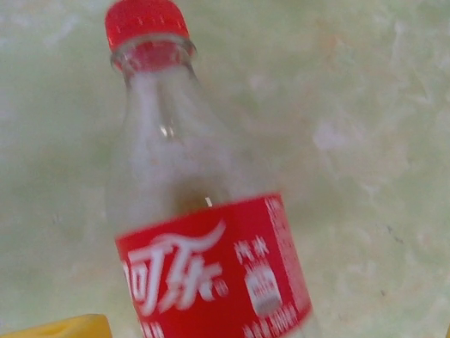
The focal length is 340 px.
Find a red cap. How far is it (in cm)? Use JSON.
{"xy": [130, 19], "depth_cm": 11.5}
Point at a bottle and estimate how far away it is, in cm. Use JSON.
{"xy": [197, 214], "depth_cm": 10.1}
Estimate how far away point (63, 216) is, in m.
0.15
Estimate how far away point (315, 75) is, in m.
0.18
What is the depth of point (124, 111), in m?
0.16
